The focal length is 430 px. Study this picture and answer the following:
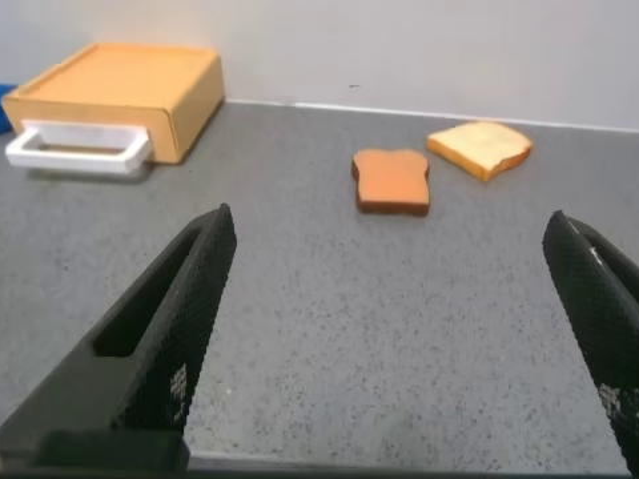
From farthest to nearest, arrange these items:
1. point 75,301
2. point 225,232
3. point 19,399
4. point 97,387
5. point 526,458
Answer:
1. point 75,301
2. point 19,399
3. point 526,458
4. point 225,232
5. point 97,387

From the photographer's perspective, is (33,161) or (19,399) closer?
(19,399)

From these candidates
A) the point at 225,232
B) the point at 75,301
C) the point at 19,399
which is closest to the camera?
the point at 225,232

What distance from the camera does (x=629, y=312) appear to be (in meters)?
0.080

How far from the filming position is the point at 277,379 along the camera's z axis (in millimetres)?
336

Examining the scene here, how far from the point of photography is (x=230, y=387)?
33.1 centimetres

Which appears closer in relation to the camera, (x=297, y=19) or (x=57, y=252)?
(x=57, y=252)

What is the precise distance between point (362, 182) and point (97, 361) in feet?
1.469

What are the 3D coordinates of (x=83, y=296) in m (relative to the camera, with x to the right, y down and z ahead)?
(-0.210, 0.051, 0.403)

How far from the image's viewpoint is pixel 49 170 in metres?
0.558

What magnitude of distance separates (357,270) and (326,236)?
0.061 metres

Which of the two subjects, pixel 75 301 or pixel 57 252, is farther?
pixel 57 252

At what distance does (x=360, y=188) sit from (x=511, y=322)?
22.2 centimetres

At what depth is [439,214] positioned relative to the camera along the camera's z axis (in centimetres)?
49.3

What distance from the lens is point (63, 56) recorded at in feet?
2.332

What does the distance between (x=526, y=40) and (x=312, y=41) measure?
12.46 inches

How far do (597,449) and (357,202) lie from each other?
1.069ft

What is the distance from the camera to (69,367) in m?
0.074

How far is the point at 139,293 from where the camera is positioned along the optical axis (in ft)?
0.293

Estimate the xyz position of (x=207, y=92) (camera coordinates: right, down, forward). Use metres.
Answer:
(-0.159, -0.210, 0.633)

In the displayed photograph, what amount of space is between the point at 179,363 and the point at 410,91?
0.668 metres

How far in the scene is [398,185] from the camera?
0.500 metres

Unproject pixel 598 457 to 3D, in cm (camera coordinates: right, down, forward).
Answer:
(19.6, 15.3, 28.4)
